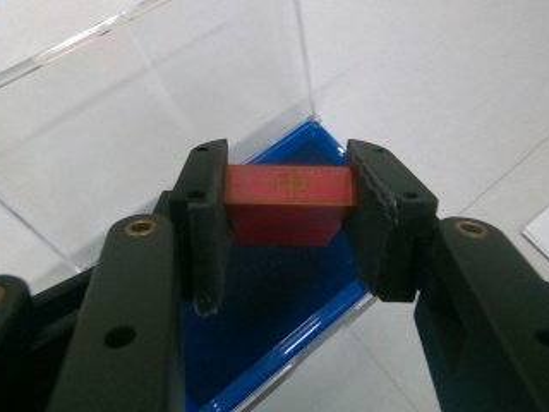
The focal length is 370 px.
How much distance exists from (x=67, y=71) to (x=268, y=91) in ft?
0.407

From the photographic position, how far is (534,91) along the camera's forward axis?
22.8 centimetres

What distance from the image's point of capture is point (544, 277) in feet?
0.602

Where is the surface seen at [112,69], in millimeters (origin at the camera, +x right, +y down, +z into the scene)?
(-100, -84, 224)

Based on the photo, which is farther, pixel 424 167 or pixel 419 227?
pixel 424 167

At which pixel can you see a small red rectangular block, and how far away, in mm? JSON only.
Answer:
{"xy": [290, 196], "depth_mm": 98}

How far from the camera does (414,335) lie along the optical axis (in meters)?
0.171

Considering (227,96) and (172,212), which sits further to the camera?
(227,96)

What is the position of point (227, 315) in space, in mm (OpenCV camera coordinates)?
(-20, 46, 157)

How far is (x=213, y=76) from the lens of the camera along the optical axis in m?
0.225

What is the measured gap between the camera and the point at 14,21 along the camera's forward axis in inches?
9.47

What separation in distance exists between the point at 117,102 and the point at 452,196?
19.5 centimetres

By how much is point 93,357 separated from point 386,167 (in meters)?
0.075

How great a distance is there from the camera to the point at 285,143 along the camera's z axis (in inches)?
7.36

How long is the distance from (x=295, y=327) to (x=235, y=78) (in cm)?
14.9

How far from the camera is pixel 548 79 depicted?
232mm

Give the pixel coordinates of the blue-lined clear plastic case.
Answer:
(275, 292)

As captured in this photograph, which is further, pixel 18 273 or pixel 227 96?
pixel 227 96

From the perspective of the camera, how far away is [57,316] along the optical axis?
6.9 centimetres
